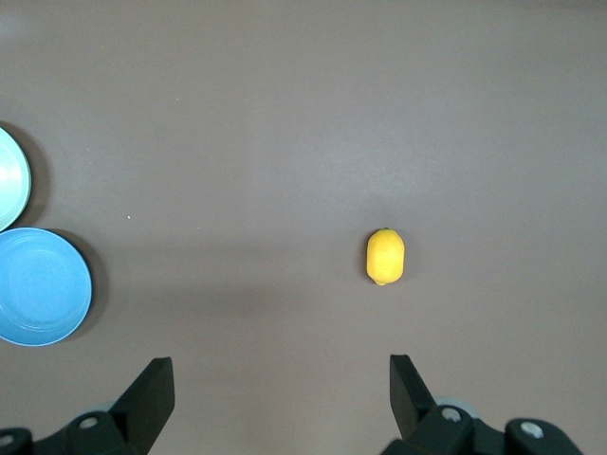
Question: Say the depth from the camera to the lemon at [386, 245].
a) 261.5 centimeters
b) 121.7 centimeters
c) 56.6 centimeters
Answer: c

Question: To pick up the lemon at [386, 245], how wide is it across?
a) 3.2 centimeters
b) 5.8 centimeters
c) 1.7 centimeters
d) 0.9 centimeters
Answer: b

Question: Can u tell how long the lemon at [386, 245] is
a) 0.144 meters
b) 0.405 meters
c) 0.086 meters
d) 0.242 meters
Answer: c

